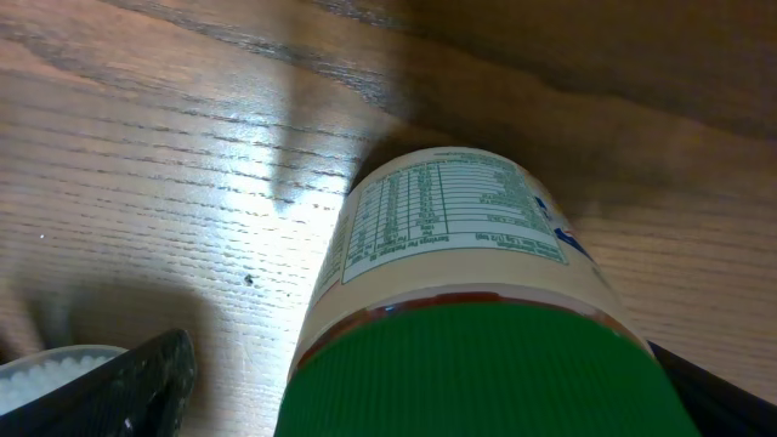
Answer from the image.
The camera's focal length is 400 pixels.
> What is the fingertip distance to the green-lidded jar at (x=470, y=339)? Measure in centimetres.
4.5
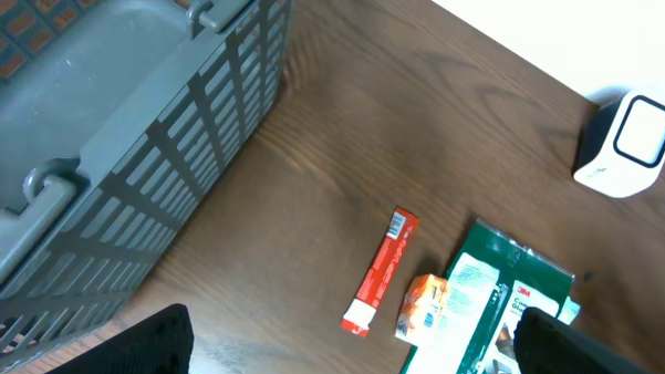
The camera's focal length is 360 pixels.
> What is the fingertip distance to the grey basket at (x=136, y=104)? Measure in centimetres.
17.8
